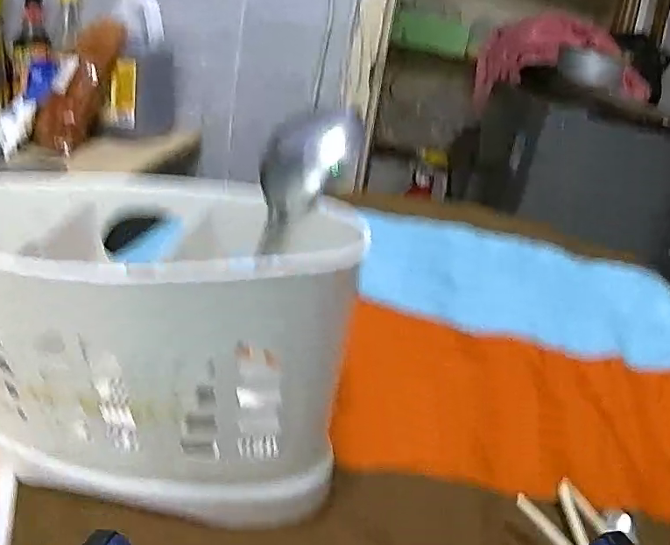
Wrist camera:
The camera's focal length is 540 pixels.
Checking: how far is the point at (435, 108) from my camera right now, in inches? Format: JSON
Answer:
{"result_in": 78.0}
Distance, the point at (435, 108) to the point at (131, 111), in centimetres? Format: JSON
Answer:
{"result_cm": 148.8}
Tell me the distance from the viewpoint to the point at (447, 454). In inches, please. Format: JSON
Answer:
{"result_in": 10.6}
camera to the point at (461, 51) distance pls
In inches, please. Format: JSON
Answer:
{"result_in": 69.5}
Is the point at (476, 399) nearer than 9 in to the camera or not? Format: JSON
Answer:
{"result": false}
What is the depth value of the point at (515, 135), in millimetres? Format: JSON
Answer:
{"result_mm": 1247}
